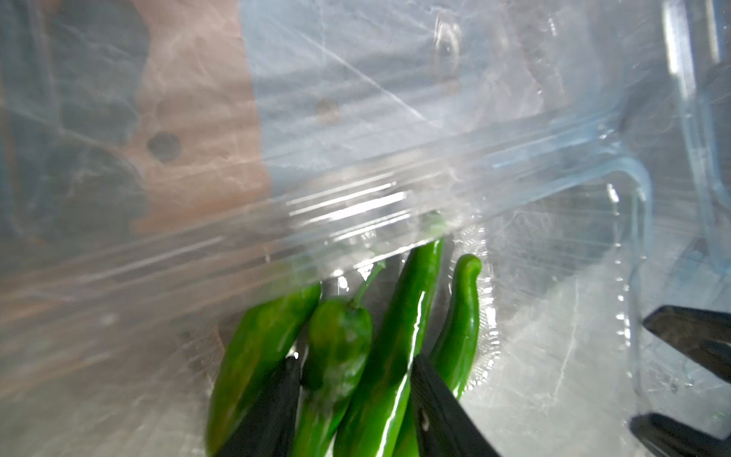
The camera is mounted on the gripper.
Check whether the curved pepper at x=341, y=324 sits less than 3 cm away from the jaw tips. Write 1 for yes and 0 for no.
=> 1
